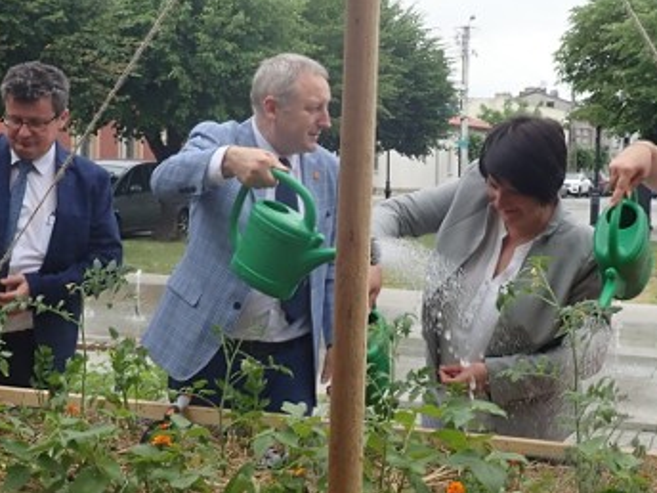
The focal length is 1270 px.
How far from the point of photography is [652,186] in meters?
2.36

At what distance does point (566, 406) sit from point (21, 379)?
54.9 inches

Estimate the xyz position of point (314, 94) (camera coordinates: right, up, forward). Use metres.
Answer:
(-0.03, 0.32, 2.66)

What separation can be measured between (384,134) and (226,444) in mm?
21845

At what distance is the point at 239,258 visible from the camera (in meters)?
2.14

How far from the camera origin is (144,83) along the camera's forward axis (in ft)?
48.0

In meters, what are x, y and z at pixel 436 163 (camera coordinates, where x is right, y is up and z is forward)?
(2.60, 2.01, 30.54)

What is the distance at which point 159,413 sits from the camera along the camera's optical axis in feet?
7.68

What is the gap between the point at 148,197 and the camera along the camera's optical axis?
11.6 metres

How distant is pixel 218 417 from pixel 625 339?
7.61 m

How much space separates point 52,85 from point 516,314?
132cm

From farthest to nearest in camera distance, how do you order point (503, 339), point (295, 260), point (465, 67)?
point (465, 67) → point (503, 339) → point (295, 260)

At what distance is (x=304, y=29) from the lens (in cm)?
1422

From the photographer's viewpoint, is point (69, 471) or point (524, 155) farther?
point (524, 155)

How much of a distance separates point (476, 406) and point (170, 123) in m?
14.2

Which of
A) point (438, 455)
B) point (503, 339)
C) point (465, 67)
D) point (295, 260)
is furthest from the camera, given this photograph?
point (465, 67)

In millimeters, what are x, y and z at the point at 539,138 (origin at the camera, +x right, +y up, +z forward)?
(416, 214, 2499)

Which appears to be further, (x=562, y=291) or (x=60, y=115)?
(x=60, y=115)

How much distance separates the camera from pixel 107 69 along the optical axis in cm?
1693

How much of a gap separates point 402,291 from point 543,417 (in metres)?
9.48

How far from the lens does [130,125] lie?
1463cm

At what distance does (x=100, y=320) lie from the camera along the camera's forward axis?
987 centimetres

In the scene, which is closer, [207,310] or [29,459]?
[29,459]
